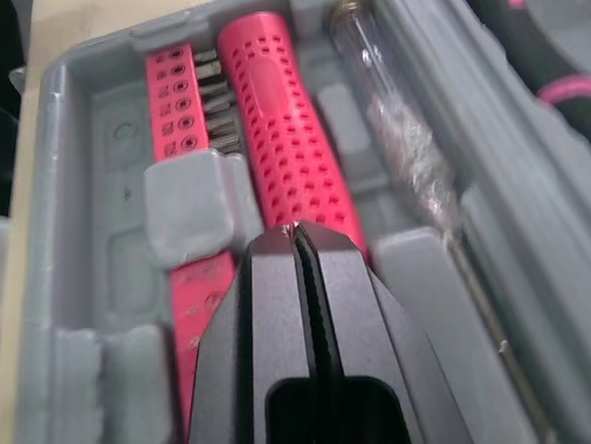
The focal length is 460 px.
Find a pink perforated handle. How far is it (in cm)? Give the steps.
Location: (301, 185)
Opposite edges: (250, 153), (322, 129)
Size in pixels = √((322 − 250)² + (153 − 129)²) = 76 px
True size ≈ 2.0 cm
Distance from the camera = focal length × true size / size in pixels = 460 × 2.0 / 76 = 12.1 cm
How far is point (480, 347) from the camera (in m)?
0.088
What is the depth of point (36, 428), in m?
0.099
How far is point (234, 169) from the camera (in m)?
0.124
